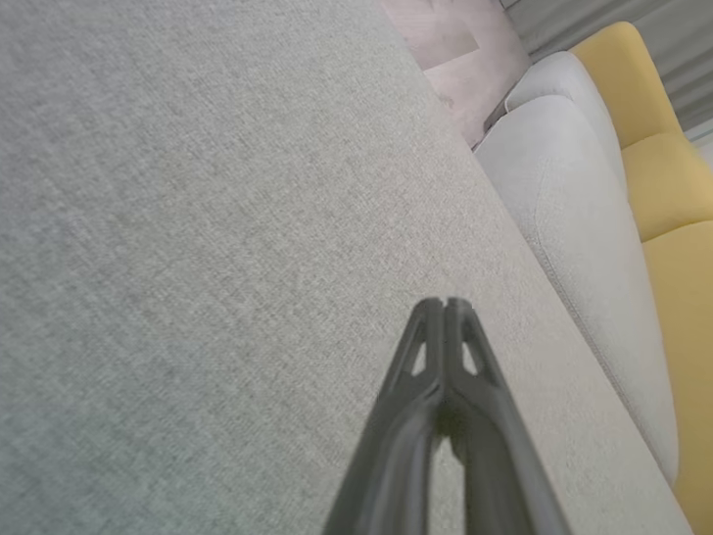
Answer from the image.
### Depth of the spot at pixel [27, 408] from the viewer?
roughly 11.4 cm

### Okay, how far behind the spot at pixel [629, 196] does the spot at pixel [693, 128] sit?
roughly 112.5 cm

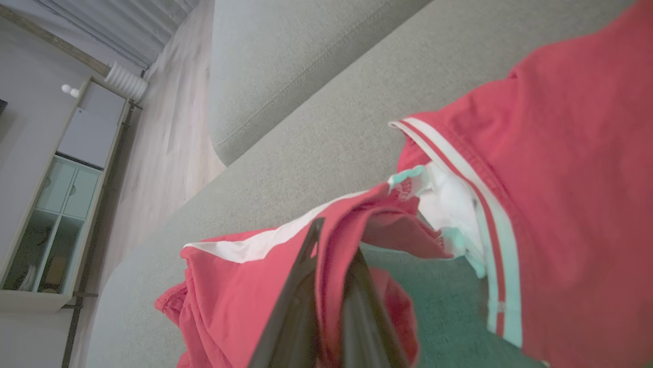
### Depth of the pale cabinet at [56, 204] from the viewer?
roughly 166.7 cm

